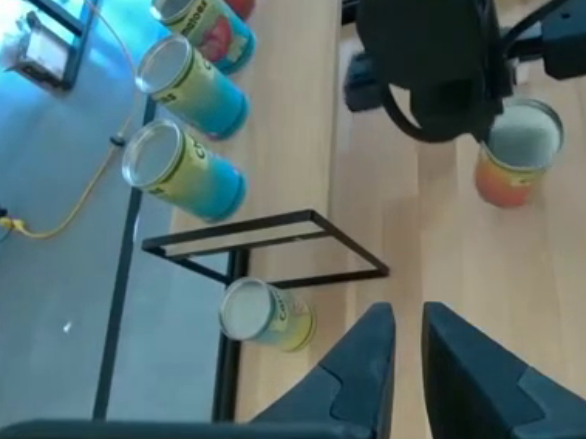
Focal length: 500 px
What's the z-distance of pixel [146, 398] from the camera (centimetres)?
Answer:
Around 179.3 cm
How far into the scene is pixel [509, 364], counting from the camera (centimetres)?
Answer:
Around 7.1 cm
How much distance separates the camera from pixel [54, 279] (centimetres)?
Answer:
Around 232.8 cm
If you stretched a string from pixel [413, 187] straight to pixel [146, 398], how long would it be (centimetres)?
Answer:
Around 151.5 cm
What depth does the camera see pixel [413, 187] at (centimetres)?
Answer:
Around 59.6 cm
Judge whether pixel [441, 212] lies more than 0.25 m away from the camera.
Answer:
Yes
